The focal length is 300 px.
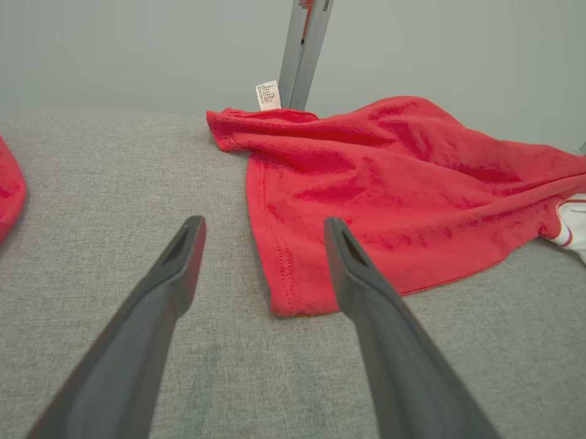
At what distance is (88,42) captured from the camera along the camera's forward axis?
49.5 centimetres

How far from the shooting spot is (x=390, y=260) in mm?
217

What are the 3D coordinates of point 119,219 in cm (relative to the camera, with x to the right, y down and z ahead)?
(-12.3, 0.0, 19.8)

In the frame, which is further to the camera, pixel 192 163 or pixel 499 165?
pixel 499 165

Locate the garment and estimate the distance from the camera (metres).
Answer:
(403, 183), 0.276 metres

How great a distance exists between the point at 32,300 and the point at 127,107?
567 millimetres

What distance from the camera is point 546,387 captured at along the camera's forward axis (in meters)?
0.192

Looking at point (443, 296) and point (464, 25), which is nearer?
point (443, 296)

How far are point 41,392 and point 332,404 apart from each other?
0.452 feet

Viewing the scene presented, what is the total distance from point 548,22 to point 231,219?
907mm

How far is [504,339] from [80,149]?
0.362 metres

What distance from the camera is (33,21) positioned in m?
0.448

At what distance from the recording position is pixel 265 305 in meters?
0.179

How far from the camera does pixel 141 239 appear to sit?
190 millimetres

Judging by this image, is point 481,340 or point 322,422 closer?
point 322,422

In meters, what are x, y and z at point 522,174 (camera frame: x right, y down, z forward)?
(0.231, -0.046, 0.325)

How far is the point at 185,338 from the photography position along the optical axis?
15.4 centimetres

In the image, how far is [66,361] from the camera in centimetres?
13.2
